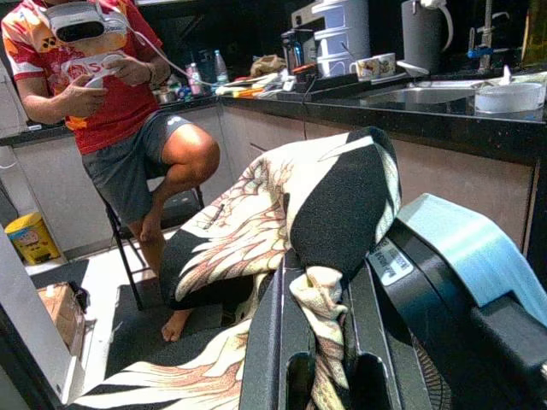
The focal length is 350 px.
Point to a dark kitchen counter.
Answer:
(410, 112)

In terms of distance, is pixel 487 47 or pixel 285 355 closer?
pixel 285 355

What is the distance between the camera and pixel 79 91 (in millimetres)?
932

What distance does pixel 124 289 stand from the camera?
158.6cm

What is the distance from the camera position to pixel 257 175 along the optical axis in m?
0.15

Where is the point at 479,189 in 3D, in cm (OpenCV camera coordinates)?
(32.5, -2.4, 55.6)

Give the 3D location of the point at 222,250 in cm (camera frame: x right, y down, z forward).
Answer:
(-2.0, 1.8, 13.3)

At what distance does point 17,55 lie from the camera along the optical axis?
1.07 meters

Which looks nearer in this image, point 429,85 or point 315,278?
point 315,278

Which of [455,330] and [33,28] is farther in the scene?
[33,28]

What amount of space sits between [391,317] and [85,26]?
129.2 cm

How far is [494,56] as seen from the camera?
1.07 metres

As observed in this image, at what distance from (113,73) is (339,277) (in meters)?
1.19

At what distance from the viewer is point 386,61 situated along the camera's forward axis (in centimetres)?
123.2

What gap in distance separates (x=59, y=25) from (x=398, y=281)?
1273mm

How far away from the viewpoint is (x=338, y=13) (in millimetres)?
1280

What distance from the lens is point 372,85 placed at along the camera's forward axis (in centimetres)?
116.1

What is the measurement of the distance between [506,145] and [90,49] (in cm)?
115.5
